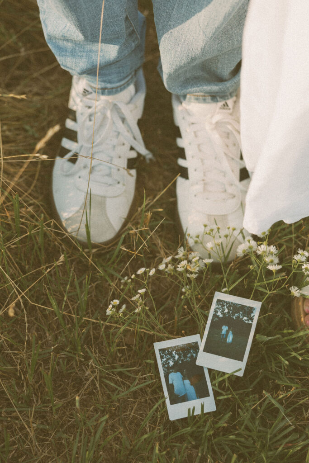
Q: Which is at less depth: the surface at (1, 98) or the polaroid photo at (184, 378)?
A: the polaroid photo at (184, 378)
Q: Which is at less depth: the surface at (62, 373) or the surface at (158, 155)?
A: the surface at (62, 373)
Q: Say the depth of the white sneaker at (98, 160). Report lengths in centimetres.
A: about 56.0 centimeters
